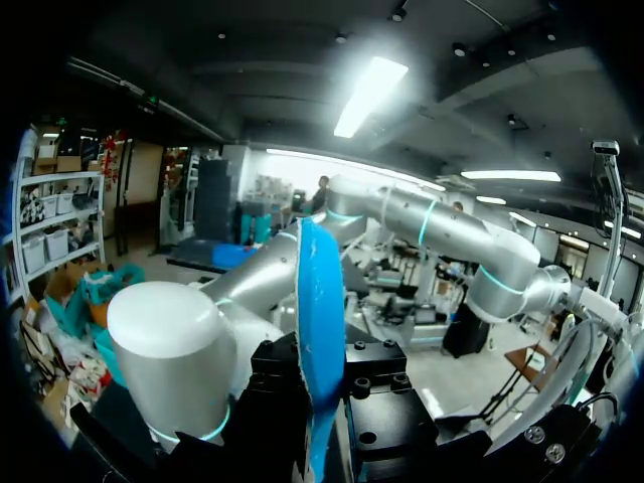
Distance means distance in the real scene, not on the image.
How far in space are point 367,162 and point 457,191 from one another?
8.588 feet

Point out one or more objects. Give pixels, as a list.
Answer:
- insole (320, 332)

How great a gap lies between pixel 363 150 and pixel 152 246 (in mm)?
5106

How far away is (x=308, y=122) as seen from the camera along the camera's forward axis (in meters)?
4.05

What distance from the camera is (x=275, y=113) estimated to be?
3715mm

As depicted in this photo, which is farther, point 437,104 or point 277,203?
point 277,203

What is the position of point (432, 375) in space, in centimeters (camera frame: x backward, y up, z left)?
(-148.7, -115.1, -93.3)

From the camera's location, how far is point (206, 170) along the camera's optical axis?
1490 mm

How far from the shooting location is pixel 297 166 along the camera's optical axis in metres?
4.92

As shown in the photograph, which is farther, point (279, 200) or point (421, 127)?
point (279, 200)

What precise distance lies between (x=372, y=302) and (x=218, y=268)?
2035 mm

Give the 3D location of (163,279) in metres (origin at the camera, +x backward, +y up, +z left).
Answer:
(-2.180, -0.422, 2.178)

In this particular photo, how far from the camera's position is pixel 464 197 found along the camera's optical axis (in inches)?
194.35

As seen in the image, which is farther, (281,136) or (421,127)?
(281,136)

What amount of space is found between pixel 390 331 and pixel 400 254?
1975 millimetres

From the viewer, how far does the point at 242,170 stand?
4796 mm

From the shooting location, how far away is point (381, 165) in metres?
4.79

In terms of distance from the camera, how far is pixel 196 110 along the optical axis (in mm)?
2716
